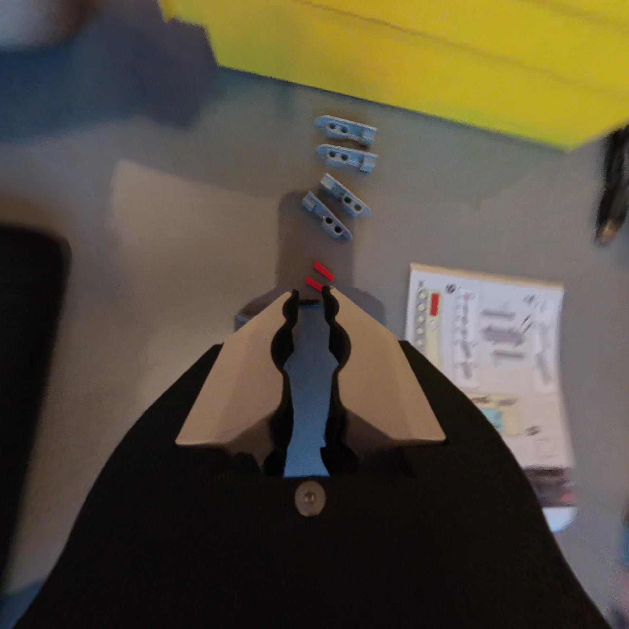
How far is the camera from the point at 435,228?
187 millimetres

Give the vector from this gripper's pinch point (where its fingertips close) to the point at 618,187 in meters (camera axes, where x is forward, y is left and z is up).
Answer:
(0.050, -0.235, 0.085)

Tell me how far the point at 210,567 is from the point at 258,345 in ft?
0.197

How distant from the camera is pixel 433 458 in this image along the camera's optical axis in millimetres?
61

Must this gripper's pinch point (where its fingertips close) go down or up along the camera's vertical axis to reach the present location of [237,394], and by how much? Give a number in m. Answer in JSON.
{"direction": "down", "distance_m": 0.036}

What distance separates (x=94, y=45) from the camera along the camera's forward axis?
154 mm

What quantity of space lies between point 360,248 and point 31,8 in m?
0.193

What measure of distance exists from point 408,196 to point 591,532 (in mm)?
294

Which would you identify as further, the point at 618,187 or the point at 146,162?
the point at 618,187

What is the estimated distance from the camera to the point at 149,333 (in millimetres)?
155

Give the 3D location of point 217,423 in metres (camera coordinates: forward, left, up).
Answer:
(0.068, 0.025, -0.028)

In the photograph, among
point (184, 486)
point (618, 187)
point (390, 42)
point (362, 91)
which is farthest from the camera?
point (618, 187)

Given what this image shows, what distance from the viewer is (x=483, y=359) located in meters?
0.187

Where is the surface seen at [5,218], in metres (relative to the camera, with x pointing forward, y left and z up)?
(0.144, 0.169, 0.053)

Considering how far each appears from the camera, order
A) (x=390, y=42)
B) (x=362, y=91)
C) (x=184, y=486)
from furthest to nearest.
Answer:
(x=362, y=91) > (x=390, y=42) > (x=184, y=486)

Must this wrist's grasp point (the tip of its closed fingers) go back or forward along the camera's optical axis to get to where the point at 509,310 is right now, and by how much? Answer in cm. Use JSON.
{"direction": "forward", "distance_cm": 4.1}

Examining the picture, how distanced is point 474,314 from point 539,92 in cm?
13.7

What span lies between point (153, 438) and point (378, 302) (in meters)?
0.147

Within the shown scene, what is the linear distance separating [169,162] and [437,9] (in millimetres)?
156

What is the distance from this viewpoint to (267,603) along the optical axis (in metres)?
0.039

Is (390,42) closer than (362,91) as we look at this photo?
Yes

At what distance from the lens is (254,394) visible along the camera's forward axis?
2.98 inches

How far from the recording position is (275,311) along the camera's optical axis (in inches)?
4.43

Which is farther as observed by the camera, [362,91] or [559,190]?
[559,190]

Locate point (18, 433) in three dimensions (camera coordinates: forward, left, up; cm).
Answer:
(13.5, 15.1, -6.1)

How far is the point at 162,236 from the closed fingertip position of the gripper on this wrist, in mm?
95

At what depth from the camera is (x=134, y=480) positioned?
0.186ft
